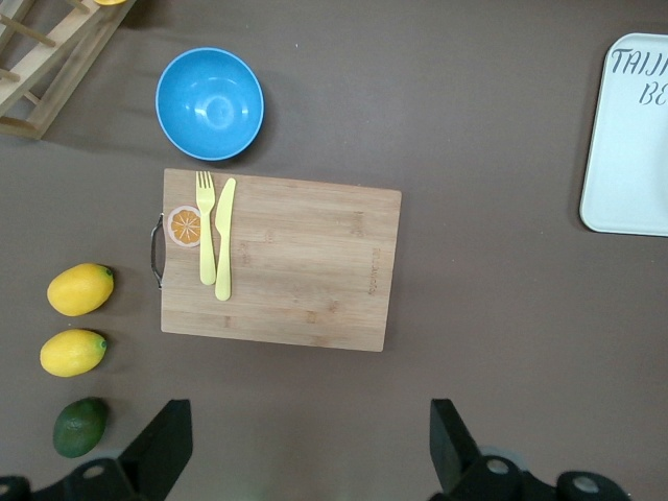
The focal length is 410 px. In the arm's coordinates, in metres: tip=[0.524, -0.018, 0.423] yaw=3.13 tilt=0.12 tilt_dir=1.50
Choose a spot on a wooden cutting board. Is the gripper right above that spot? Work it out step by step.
Wooden cutting board: at (314, 244)
Spot straight below the gripper: (331, 239)
Error right in the picture ≈ -0.024 m
Error up in the picture ≈ -0.007 m
Picture right, in the arm's axes = (cos(yaw), sin(yaw)) = (cos(3.13), sin(3.13)) = (-1.000, 0.012)
Picture up, in the arm's axes = (-sin(yaw), cos(yaw)) = (-0.012, -1.000)
Move = error right × picture right + error up × picture up = -0.024 × (-1.000, 0.012) + (-0.007) × (-0.012, -1.000) = (0.024, 0.007) m
New position = tip + move = (0.524, -0.018) + (0.024, 0.007) = (0.548, -0.011) m
Length of the move = √(0.024² + 0.007²) = 0.025 m
Lined up (within 0.02 m)? 0.025 ≥ 0.02, so no
